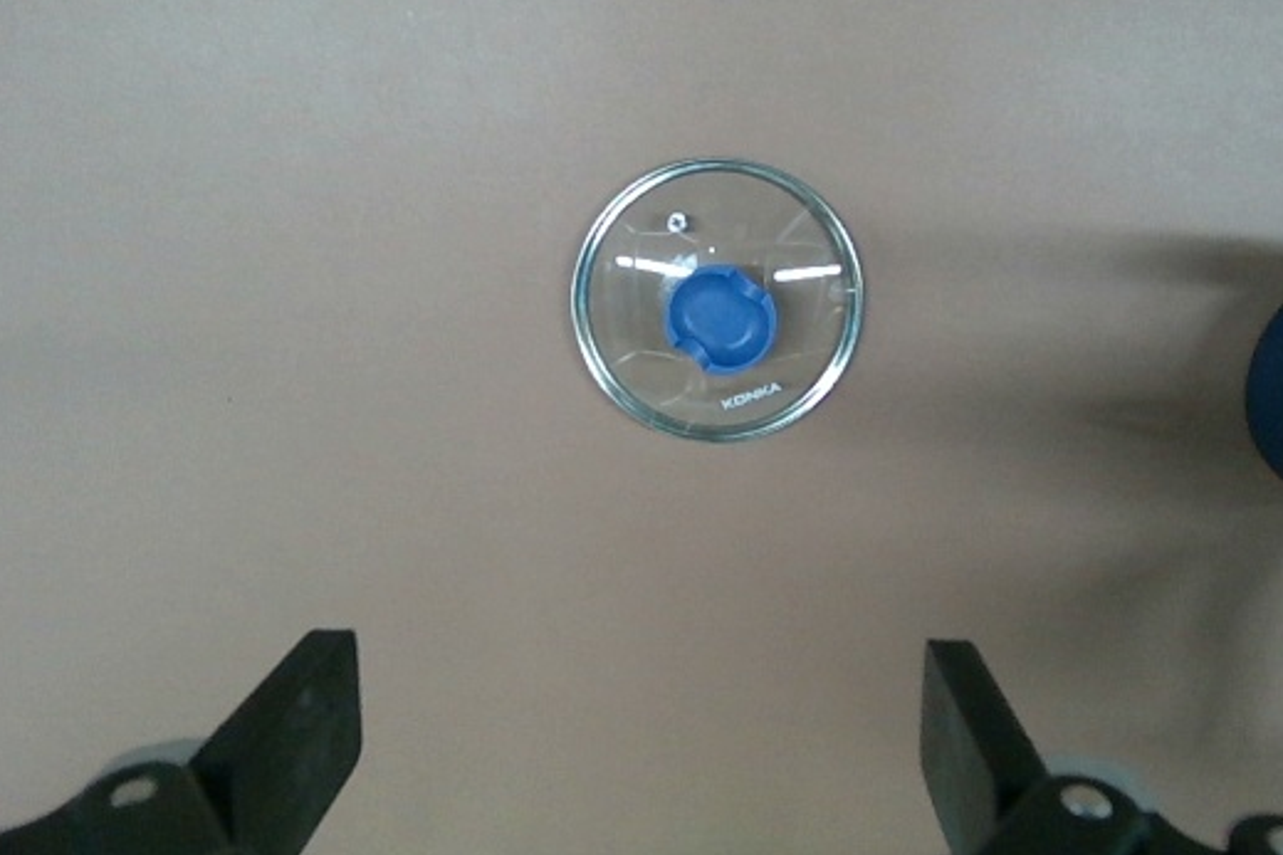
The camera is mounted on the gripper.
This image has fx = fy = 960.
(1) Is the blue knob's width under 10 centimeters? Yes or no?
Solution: Yes.
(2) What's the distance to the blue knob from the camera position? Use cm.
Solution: 52.7 centimeters.
